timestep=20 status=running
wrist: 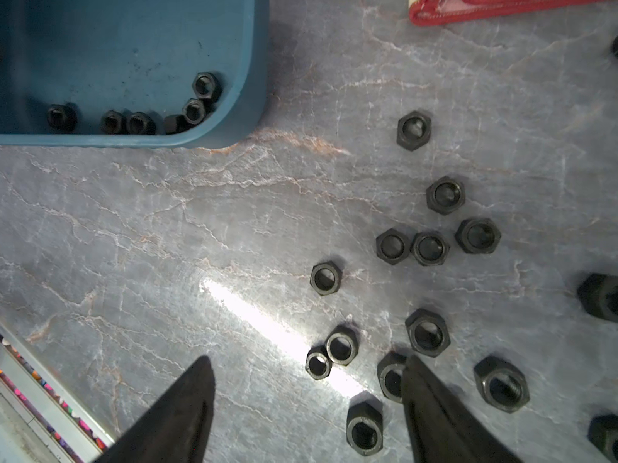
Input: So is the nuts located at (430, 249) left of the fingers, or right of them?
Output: right
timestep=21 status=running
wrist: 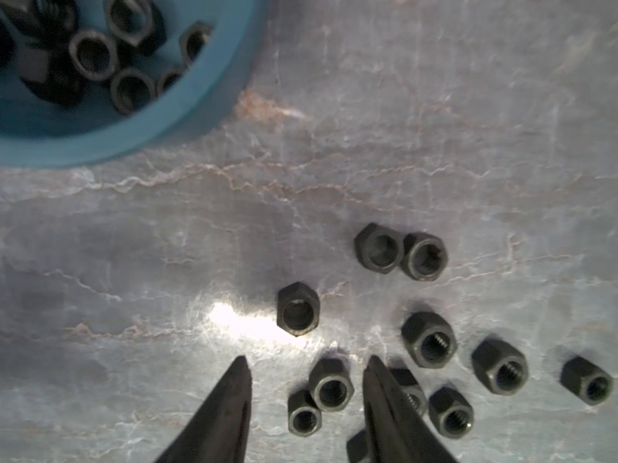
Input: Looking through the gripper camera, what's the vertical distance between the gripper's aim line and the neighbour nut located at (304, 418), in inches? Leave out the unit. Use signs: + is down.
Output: 2.5
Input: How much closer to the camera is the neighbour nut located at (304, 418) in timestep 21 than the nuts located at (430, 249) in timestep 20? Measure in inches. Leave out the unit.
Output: 1.2
